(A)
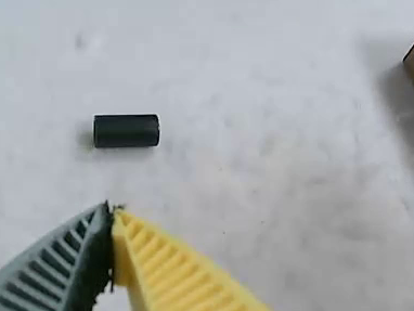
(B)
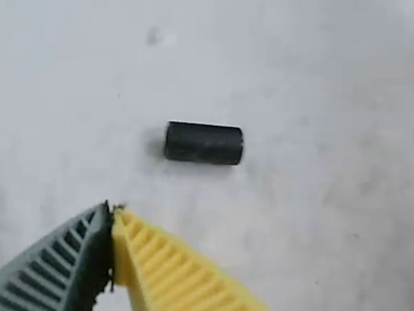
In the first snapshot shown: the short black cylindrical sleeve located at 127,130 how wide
My estimate is 18 mm.
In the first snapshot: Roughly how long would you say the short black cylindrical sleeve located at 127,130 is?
About 36 mm, I think.
